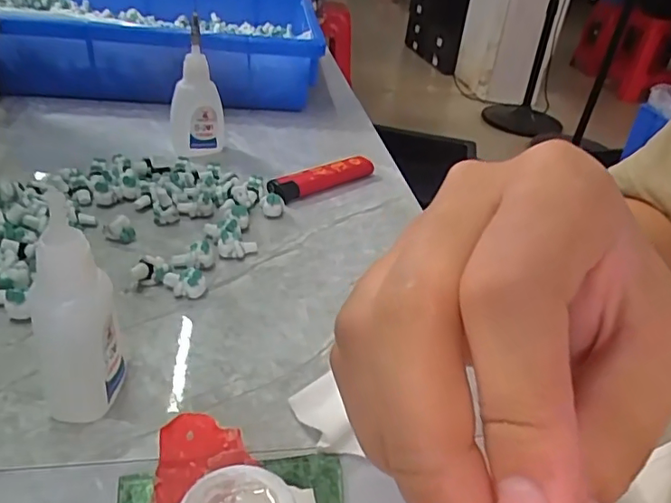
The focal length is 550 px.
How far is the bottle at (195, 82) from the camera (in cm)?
35.7
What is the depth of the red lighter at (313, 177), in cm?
35.4
